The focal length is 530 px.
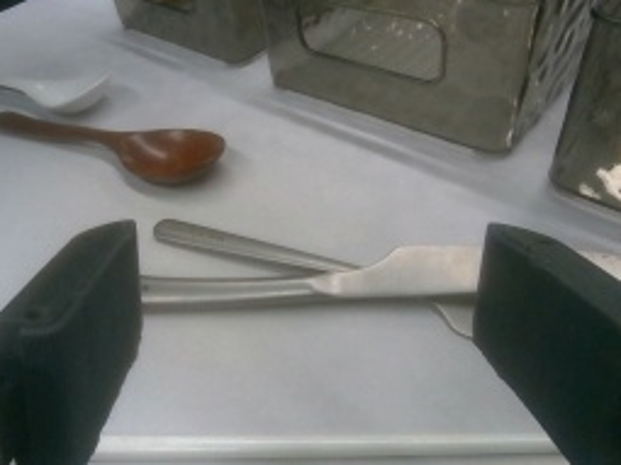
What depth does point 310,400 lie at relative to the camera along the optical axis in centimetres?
18.3

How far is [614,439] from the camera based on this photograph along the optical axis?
74 mm

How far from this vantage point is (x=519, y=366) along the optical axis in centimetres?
9.2

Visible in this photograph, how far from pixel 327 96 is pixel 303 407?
0.185 metres

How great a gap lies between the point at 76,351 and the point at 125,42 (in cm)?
38.7

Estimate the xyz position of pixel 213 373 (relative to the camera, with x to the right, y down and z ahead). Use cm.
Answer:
(-3.6, 5.2, 19.3)

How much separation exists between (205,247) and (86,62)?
0.775 feet

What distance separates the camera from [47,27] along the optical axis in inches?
17.23

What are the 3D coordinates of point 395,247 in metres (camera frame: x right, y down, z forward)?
(0.035, 0.006, 0.229)

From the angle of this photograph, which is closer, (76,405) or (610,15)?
(76,405)

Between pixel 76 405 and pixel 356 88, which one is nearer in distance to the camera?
pixel 76 405

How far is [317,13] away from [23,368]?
24.7cm

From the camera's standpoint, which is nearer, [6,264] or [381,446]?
[381,446]

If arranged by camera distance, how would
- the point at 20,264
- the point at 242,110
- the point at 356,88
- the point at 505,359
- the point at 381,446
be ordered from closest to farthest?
the point at 505,359 → the point at 381,446 → the point at 20,264 → the point at 356,88 → the point at 242,110

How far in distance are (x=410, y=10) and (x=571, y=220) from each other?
0.113m

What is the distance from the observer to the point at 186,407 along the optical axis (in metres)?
0.184

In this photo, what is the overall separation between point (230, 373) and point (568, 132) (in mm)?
163

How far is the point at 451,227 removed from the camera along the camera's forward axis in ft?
0.765

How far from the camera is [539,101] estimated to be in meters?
0.261

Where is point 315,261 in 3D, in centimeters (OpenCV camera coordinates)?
(0.1, 1.2, 22.2)

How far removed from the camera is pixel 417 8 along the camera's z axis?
233mm

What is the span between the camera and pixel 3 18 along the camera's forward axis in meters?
0.468

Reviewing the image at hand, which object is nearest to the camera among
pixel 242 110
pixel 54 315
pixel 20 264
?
pixel 54 315
